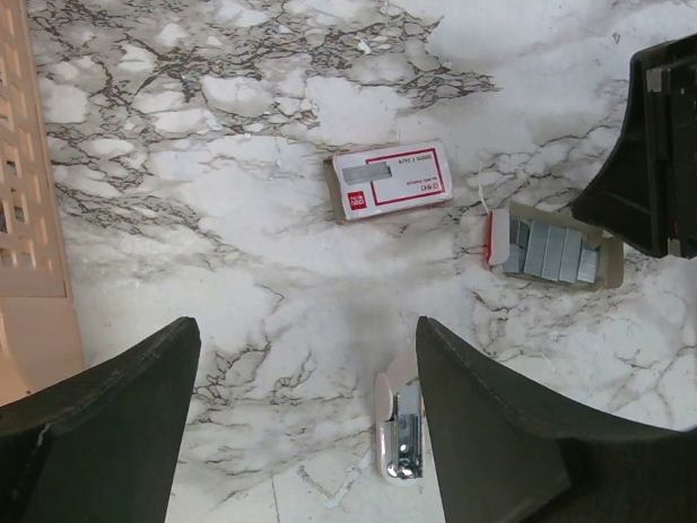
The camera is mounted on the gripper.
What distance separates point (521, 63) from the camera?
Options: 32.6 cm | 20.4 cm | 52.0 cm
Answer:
32.6 cm
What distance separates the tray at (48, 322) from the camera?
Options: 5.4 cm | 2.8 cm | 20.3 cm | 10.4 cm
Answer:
20.3 cm
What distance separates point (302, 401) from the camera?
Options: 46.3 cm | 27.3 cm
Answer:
27.3 cm
